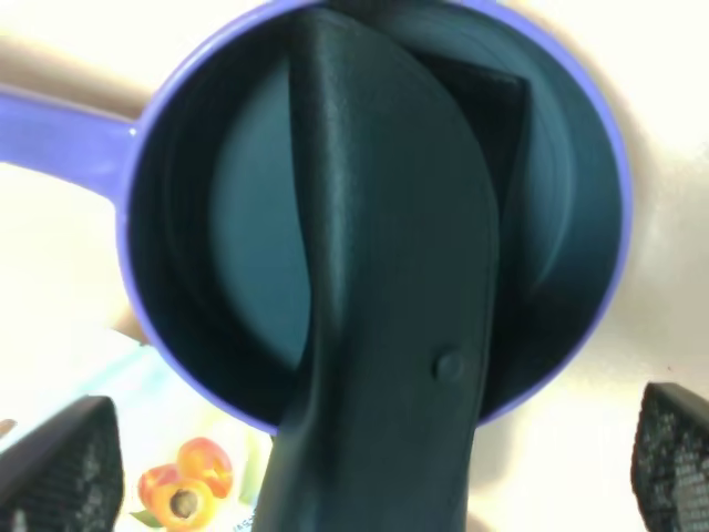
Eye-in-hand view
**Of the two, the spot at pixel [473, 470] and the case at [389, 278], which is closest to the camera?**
The case at [389, 278]

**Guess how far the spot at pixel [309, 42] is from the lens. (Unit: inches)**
6.4 inches

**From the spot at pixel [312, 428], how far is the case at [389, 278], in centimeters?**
4.3 centimeters

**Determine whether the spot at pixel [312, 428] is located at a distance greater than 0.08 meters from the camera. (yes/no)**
Yes

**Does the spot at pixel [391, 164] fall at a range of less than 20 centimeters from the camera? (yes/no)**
Yes

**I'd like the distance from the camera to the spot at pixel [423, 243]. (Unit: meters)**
0.171 meters

